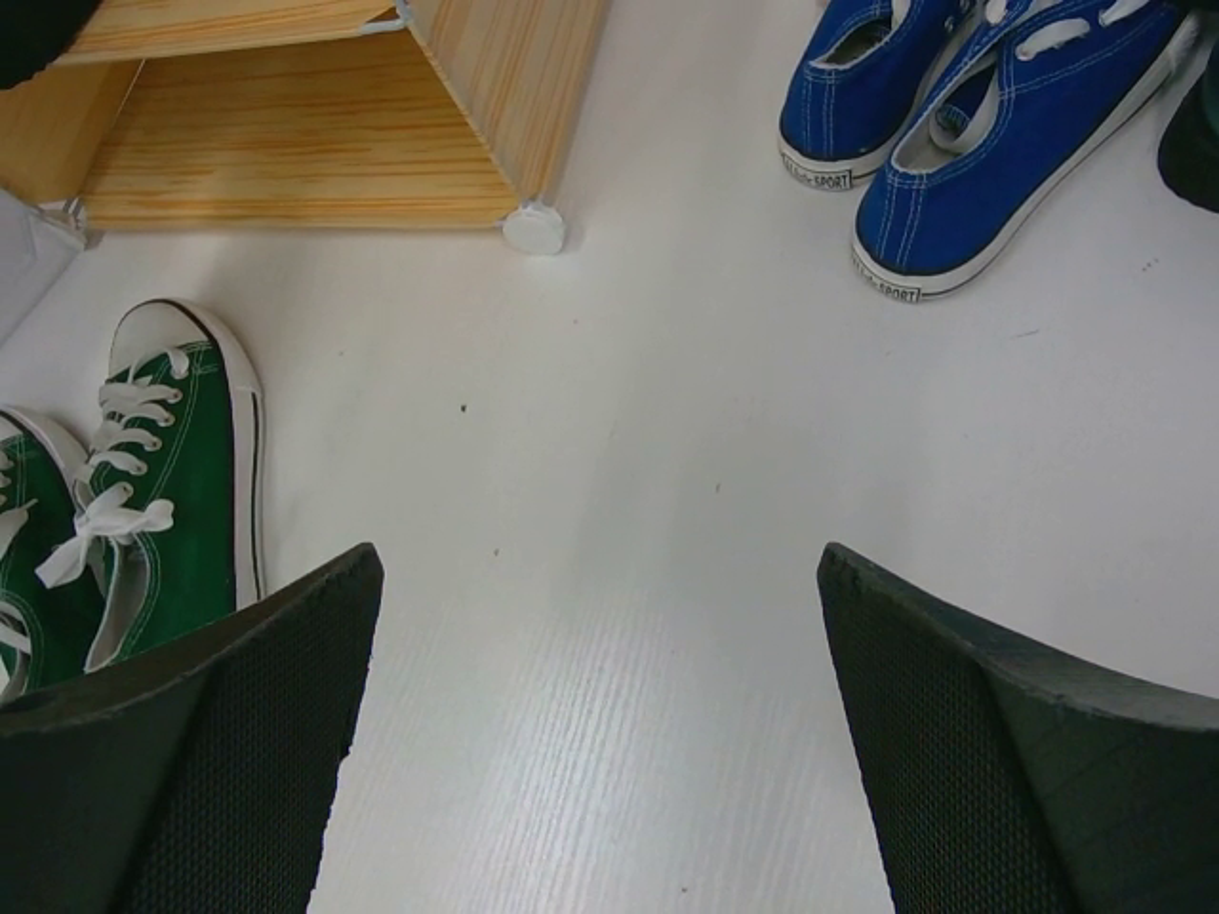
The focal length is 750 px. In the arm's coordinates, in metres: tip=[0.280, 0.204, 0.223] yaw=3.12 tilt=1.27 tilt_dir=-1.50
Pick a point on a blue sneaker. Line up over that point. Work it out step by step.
Blue sneaker: at (1048, 77)
Spot straight below the gripper: (736, 675)
Gap right in the image ≈ 0.170 m
Gap up in the image ≈ 0.251 m
Image right, in the arm's axes = (cos(yaw), sin(yaw)) = (cos(3.12), sin(3.12)) = (-1.000, 0.022)
Image up, in the arm's axes = (-sin(yaw), cos(yaw)) = (-0.022, -1.000)
Move = gap right × image right + gap up × image up = 0.170 × (-1.000, 0.022) + 0.251 × (-0.022, -1.000) = (-0.176, -0.247) m
Target = tip + move = (0.280, 0.204) + (-0.176, -0.247) = (0.104, -0.043) m
Distance to move = √((-0.176)² + (-0.247)²) = 0.303 m
Lined up before the move (within 0.02 m)? 0.303 ≥ 0.02, so no
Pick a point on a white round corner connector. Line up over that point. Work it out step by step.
White round corner connector: at (536, 229)
Spot straight below the gripper: (736, 675)
Gap right in the image ≈ -0.091 m
Gap up in the image ≈ 0.248 m
Image right, in the arm's axes = (cos(yaw), sin(yaw)) = (cos(3.12), sin(3.12)) = (-1.000, 0.022)
Image up, in the arm's axes = (-sin(yaw), cos(yaw)) = (-0.022, -1.000)
Move = gap right × image right + gap up × image up = -0.091 × (-1.000, 0.022) + 0.248 × (-0.022, -1.000) = (0.086, -0.250) m
Target = tip + move = (0.280, 0.204) + (0.086, -0.250) = (0.366, -0.046) m
Distance to move = √(0.086² + (-0.250)²) = 0.264 m
Lined up before the move (within 0.02 m)? 0.264 ≥ 0.02, so no
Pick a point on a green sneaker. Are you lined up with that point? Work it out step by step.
Green sneaker: at (166, 490)
Spot straight below the gripper: (736, 675)
Gap right in the image ≈ -0.293 m
Gap up in the image ≈ 0.103 m
Image right, in the arm's axes = (cos(yaw), sin(yaw)) = (cos(3.12), sin(3.12)) = (-1.000, 0.022)
Image up, in the arm's axes = (-sin(yaw), cos(yaw)) = (-0.022, -1.000)
Move = gap right × image right + gap up × image up = -0.293 × (-1.000, 0.022) + 0.103 × (-0.022, -1.000) = (0.291, -0.109) m
Target = tip + move = (0.280, 0.204) + (0.291, -0.109) = (0.571, 0.095) m
Distance to move = √(0.291² + (-0.109)²) = 0.311 m
Lined up (within 0.02 m)? 0.311 ≥ 0.02, so no
